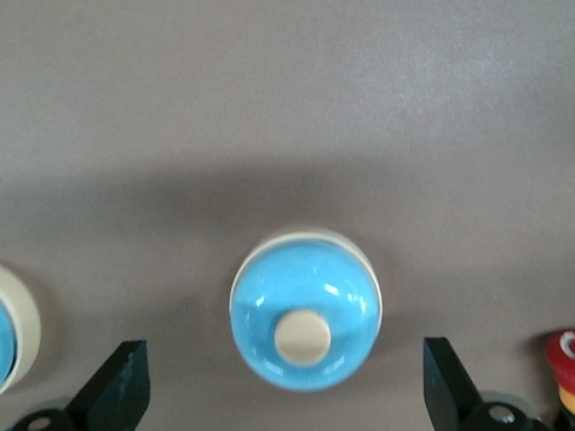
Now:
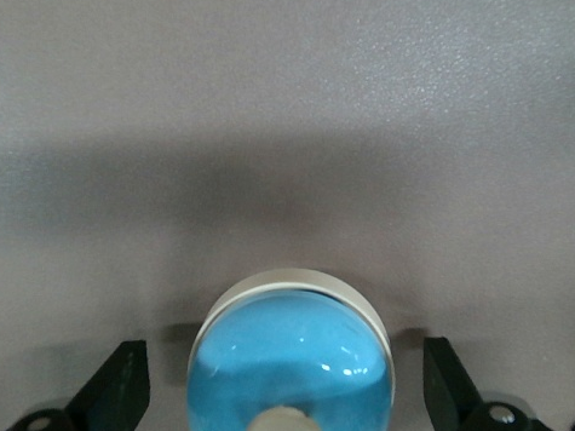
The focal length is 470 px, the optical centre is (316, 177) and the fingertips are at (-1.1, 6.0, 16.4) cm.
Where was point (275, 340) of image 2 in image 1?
[295, 273]
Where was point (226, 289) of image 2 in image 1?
[255, 246]
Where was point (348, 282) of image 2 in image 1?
[350, 240]
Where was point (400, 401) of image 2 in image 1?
[387, 336]
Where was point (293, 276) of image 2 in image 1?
[308, 230]
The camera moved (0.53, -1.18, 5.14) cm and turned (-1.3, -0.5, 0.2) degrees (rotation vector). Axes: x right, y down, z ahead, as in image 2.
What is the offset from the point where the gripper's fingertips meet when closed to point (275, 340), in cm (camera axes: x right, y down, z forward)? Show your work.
In image 1: (295, 273)
Lens distortion: small
With the camera's turn undone = (295, 273) rotated by (1.3, 0.5, -0.2) degrees = (300, 262)
Parallax in y = 262 - 340 = -78 px
Pixels from centre = 262 - 177 = 85 px
Depth = (focal length * move down - pixels from centre * move ahead) / parallax = (470 * (-1.18) - 85 * 5.14) / (-78) = (-554.6 - 436.9) / (-78) = -991.5 / (-78) = 12.7 cm
Right of the camera = (x - centre x) * depth / focal length = (275 - 316) * 12.7 / 470 = -1.1 cm
Down from the camera = (y - centre y) * depth / focal length = (340 - 177) * 12.7 / 470 = 4.4 cm
Offset = (right, down, depth) - fingertips = (-1.1, 4.4, 12.7) - (-1.1, 6.0, 16.4) = (0.0, -1.6, -3.7) cm
Between the fingers? no
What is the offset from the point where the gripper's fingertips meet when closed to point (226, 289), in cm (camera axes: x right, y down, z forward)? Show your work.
In image 1: (255, 246)
Lens distortion: small
With the camera's turn undone = (255, 246) rotated by (1.3, 0.5, -0.2) degrees = (260, 235)
Parallax in y = 235 - 289 = -54 px
Pixels from centre = 235 - 177 = 58 px
Depth = (focal length * move down - pixels from centre * move ahead) / parallax = (470 * (-1.18) - 58 * 5.14) / (-54) = (-554.6 - 298.12) / (-54) = -852.72 / (-54) = 15.8 cm
Right of the camera = (x - centre x) * depth / focal length = (226 - 316) * 15.8 / 470 = -3.0 cm
Down from the camera = (y - centre y) * depth / focal length = (289 - 177) * 15.8 / 470 = 3.8 cm
Offset = (right, down, depth) - fingertips = (-3.0, 3.8, 15.8) - (-1.1, 6.0, 16.4) = (-1.9, -2.2, -0.6) cm
Between the fingers? no
